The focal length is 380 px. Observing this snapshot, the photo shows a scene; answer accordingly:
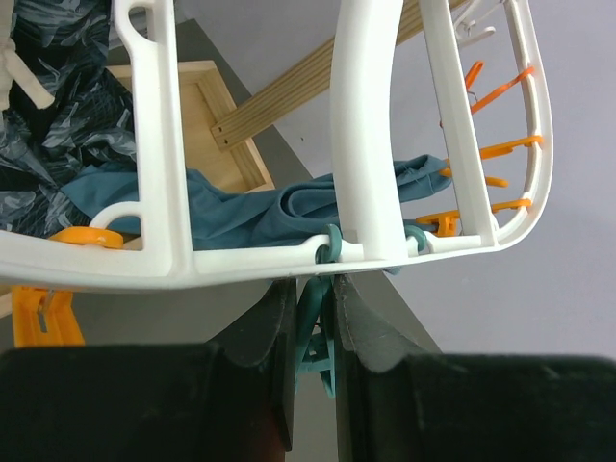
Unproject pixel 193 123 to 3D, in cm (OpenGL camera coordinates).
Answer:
(-19.7, 17.9, -61.9)

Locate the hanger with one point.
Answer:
[366, 125]

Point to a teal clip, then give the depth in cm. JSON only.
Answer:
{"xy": [318, 358], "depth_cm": 13.4}

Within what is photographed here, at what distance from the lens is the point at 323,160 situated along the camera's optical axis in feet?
2.510

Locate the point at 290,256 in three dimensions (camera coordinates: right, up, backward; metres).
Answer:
(-0.007, -0.008, -0.119)

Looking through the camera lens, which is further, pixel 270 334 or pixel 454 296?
pixel 454 296

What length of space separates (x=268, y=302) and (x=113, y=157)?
0.435 metres

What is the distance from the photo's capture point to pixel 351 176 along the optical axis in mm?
135

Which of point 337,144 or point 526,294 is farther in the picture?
point 526,294

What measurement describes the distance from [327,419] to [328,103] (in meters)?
0.565

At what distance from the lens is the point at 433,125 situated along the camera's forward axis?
0.617 m

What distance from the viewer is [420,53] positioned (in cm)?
55.9

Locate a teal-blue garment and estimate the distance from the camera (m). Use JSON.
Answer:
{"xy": [260, 207], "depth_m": 0.387}

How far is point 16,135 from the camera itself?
0.397 metres

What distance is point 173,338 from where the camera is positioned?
0.515m

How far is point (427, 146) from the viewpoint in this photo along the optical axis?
645mm

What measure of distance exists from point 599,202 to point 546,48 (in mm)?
255

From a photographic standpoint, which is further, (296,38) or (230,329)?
(296,38)

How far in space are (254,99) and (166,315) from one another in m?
0.335

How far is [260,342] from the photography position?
8.1cm
